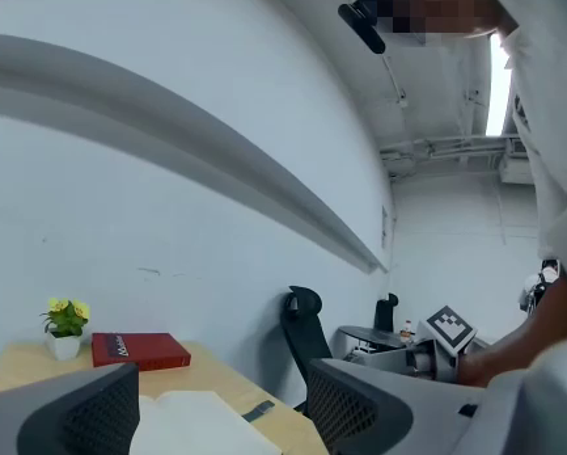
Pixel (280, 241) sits 40.5 inches from the camera.
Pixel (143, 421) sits 6.2 inches from the camera.
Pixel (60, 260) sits 11.5 inches from the camera.
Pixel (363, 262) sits 88.3 inches from the camera.
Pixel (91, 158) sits 15.0 inches from the camera.
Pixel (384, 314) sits 100.2 inches from the camera.
